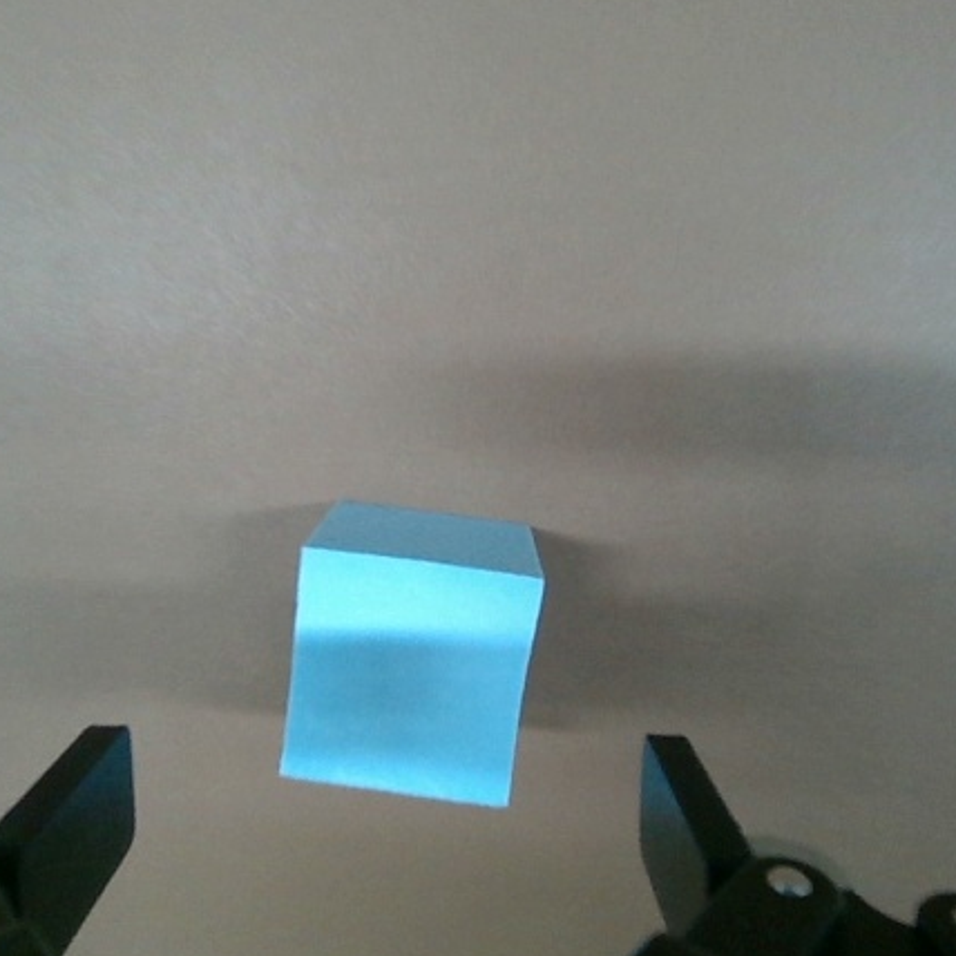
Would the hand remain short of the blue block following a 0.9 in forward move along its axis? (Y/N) Y
